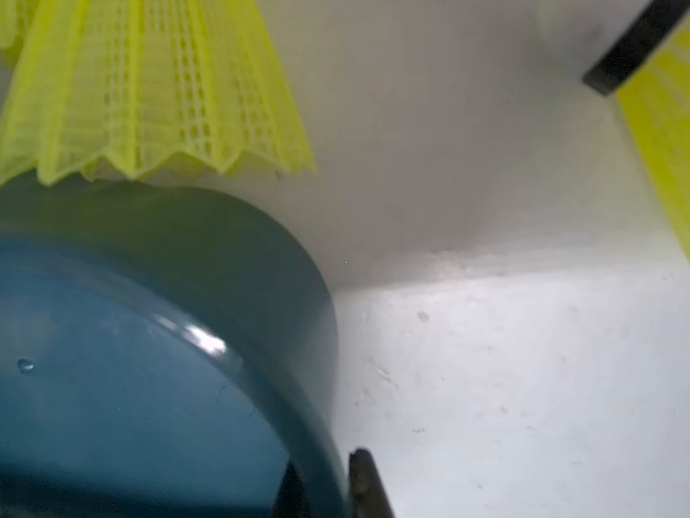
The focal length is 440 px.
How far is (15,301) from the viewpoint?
0.139 metres

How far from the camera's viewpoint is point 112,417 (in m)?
0.157

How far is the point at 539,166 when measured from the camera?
4.47 inches

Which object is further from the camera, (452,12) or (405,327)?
(405,327)

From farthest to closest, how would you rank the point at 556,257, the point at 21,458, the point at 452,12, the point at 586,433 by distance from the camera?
the point at 21,458 > the point at 586,433 > the point at 556,257 > the point at 452,12

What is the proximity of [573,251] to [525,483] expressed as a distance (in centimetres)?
8.0

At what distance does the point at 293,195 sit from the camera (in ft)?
0.399

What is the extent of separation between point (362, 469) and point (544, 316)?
2.81 inches

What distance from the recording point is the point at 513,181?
0.379ft

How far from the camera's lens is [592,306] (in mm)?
128

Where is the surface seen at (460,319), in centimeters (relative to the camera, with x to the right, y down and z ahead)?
(3.4, 1.6, 13.4)

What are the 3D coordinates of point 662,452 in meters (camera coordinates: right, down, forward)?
(0.098, 0.055, 0.147)

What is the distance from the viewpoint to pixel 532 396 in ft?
0.467

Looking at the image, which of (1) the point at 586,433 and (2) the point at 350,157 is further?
(1) the point at 586,433

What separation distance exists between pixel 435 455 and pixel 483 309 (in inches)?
2.16

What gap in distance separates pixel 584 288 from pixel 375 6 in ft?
0.294

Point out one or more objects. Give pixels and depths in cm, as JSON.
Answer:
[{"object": "box", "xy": [33, 376], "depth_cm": 15.2}]

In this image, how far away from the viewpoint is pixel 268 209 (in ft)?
0.407
